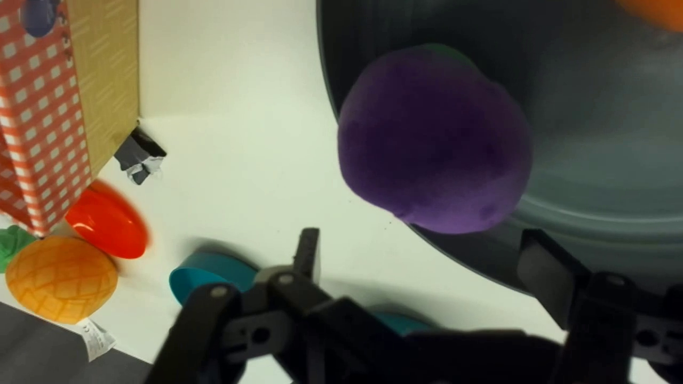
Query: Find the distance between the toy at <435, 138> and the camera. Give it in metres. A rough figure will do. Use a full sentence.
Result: Relative to the camera, the toy at <435, 138> sits at a depth of 0.13 metres.
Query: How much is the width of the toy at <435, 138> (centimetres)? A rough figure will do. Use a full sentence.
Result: Edge to edge, the toy at <435, 138> spans 8 centimetres.
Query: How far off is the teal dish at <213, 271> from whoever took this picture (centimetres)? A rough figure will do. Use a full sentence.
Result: From where the picture was taken, the teal dish at <213, 271> is about 33 centimetres away.
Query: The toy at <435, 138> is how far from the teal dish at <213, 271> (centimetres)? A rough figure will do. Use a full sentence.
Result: Measured in 3D, the distance from the teal dish at <213, 271> to the toy at <435, 138> is 26 centimetres.
